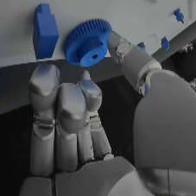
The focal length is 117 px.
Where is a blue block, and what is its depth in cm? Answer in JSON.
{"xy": [45, 29], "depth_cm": 5.8}
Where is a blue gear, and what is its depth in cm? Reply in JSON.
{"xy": [89, 41], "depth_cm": 11.4}
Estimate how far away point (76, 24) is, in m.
0.10
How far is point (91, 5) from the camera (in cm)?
9.1
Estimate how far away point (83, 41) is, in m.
0.11
